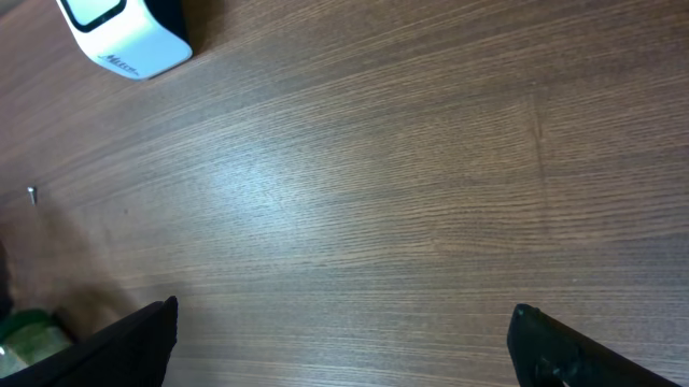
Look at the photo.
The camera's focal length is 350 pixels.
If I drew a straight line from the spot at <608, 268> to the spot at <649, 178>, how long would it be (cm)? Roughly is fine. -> 6 cm
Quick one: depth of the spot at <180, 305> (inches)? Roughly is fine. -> 14 in
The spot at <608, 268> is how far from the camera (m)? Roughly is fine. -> 0.22 m
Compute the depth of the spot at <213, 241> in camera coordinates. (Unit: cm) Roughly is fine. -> 34 cm
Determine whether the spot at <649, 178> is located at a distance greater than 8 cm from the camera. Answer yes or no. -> Yes
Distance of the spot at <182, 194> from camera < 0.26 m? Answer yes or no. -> No
